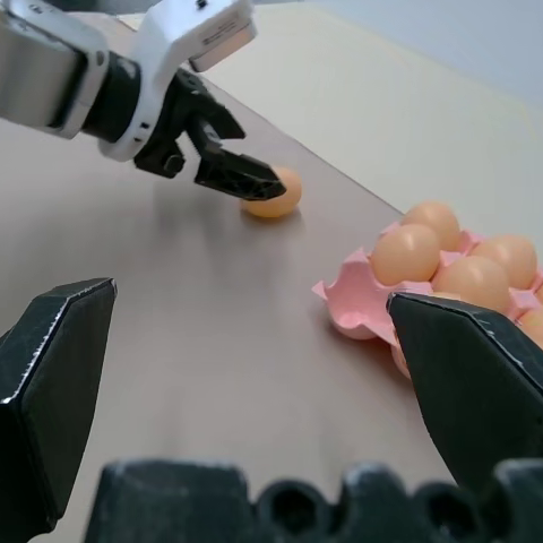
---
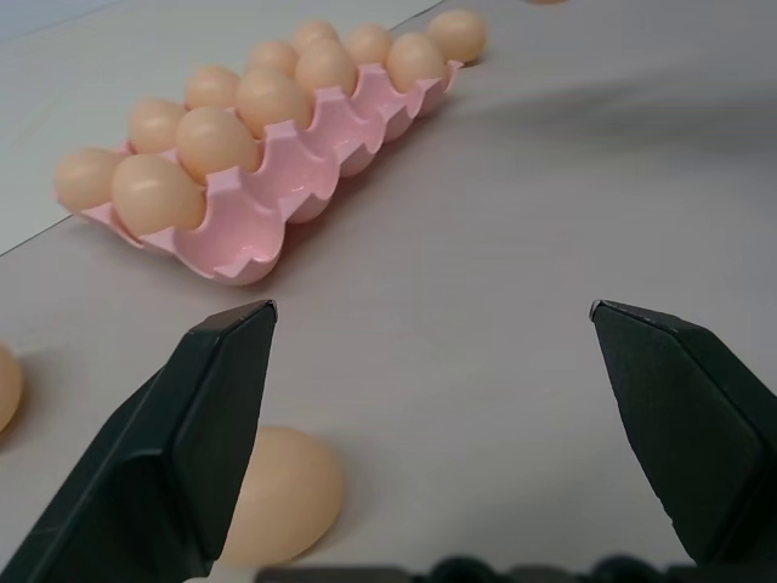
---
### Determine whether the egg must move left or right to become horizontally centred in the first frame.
left

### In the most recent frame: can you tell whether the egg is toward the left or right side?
left

